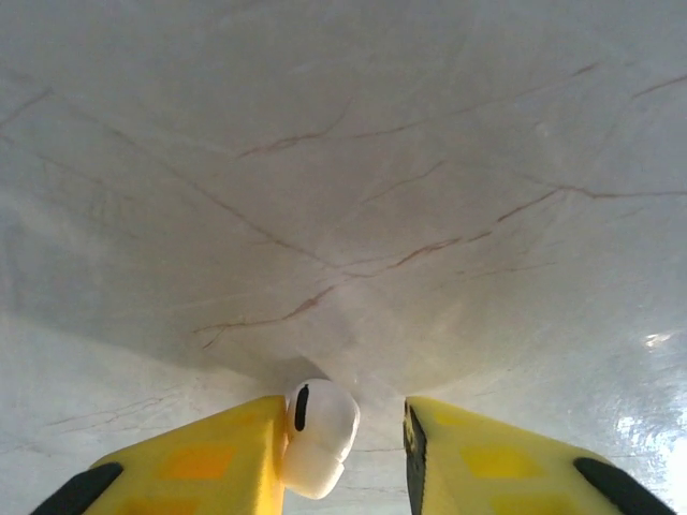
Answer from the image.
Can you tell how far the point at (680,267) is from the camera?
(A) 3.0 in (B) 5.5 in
A
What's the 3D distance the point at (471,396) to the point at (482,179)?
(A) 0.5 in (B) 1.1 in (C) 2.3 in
C
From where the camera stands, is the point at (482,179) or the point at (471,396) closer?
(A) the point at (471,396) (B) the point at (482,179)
B
